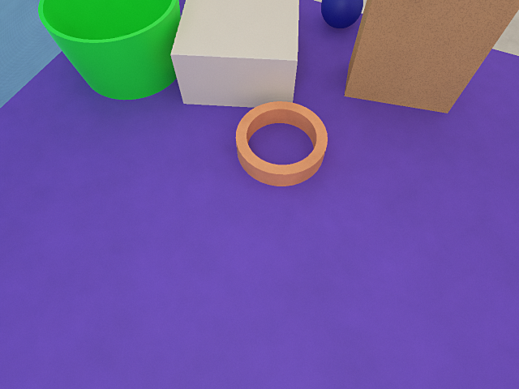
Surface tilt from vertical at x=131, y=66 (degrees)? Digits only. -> 6
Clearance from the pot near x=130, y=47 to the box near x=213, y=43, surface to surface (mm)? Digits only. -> 4
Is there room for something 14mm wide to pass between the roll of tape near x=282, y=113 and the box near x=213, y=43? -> Nope
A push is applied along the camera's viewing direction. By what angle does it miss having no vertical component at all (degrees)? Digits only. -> 61
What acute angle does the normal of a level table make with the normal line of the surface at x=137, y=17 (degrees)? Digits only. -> 82
